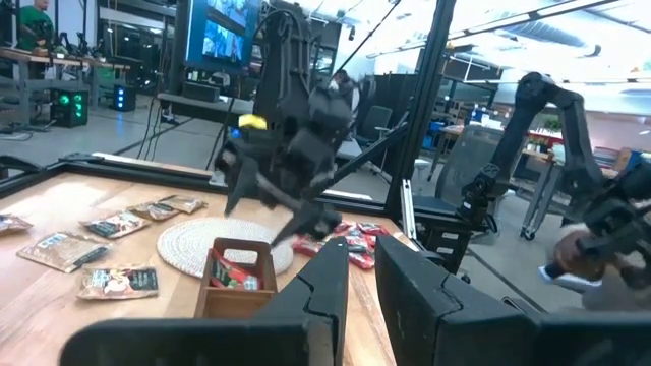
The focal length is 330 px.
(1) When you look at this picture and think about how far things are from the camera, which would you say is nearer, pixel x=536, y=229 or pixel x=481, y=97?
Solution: Pixel x=536, y=229
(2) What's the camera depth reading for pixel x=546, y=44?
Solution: 4.51 m
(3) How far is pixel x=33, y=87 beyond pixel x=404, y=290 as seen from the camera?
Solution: 3.47 m
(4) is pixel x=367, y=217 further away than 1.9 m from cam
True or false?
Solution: False
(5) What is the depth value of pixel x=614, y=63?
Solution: 4.39 m
